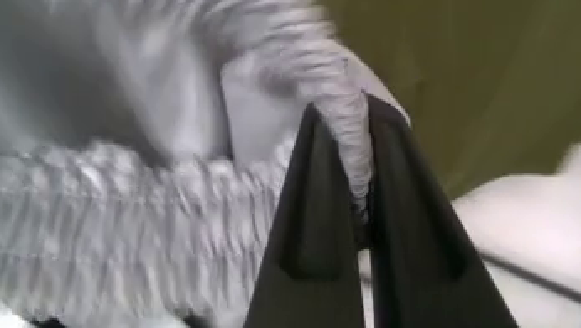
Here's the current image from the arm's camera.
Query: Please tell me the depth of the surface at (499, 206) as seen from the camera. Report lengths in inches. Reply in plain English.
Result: Around 45.8 inches.
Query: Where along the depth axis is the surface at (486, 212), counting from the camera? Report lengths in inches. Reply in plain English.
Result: Close to 45.8 inches.
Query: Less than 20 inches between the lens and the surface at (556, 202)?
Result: No.
